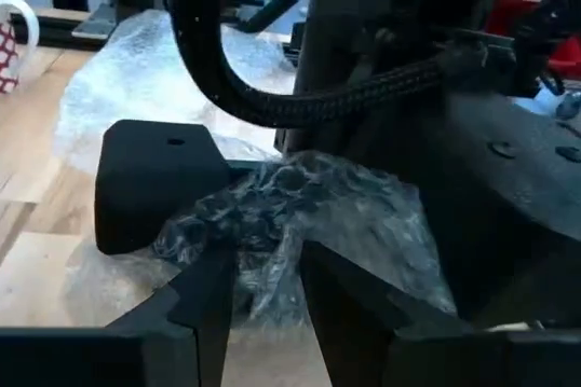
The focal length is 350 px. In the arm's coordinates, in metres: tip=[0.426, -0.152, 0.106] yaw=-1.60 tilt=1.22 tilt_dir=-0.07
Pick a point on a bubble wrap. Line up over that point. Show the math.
Bubble wrap: pixel (257, 268)
Spot straight below the gripper: (272, 261)
Gap right in the image ~ -0.004 m
Gap up in the image ~ -0.001 m
Image right, in the arm's axes = (cos(yaw), sin(yaw)) = (cos(-1.60), sin(-1.60)) = (-0.029, -1.000)
Image up, in the arm's axes = (-sin(yaw), cos(yaw)) = (1.000, -0.029)
Move = gap right * image right + gap up * image up = -0.004 * (-0.029, -1.000) + (-0.001) * (1.000, -0.029) = (-0.001, 0.004) m
Goal = tip + move = (0.426, -0.152) + (-0.001, 0.004) = (0.425, -0.148) m
Distance to move = sqrt((-0.001)**2 + 0.004**2) = 0.004 m
Lined up before moving (within 0.02 m)? 0.004 < 0.02, so yes
